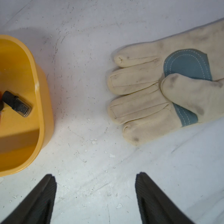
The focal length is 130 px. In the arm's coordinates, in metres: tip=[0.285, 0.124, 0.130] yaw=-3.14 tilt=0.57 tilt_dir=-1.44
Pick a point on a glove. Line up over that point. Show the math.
Glove: at (191, 78)
Where the gripper would land: (101, 148)
Offset right in the image: about 0.134 m
Offset up in the image: about 0.101 m
Image right, in the arm's axes = (cos(yaw), sin(yaw)) = (cos(-3.14), sin(-3.14)) = (-1.000, -0.002)
Image up, in the arm's axes = (-sin(yaw), cos(yaw)) = (0.002, -1.000)
Move = offset right * image right + offset up * image up = 0.134 * (-1.000, -0.002) + 0.101 * (0.002, -1.000) = (-0.134, -0.101) m
Target = tip + move = (0.285, 0.124) + (-0.134, -0.101) = (0.151, 0.023) m
Distance to move = sqrt((-0.134)^2 + (-0.101)^2) = 0.168 m
Lined up before moving (within 0.02 m)? 0.168 >= 0.02, so no
